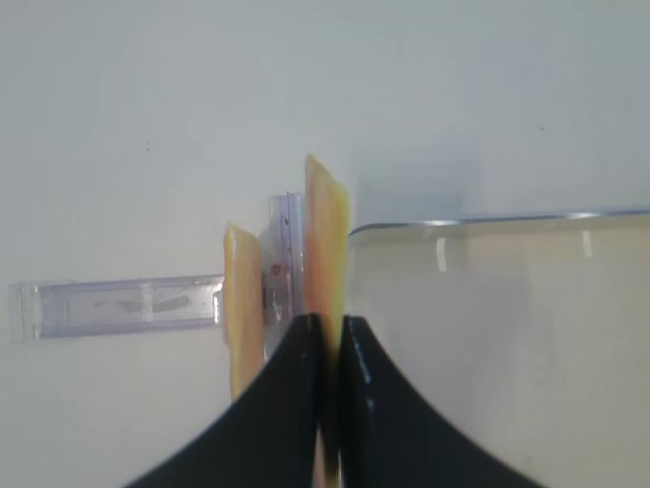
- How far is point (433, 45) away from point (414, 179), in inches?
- 3.6 in
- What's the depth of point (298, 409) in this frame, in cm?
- 7.8 cm
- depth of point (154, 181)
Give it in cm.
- 32.7 cm
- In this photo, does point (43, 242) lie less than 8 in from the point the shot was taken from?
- no
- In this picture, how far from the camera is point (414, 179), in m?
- 0.329 m
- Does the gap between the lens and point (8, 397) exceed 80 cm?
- no
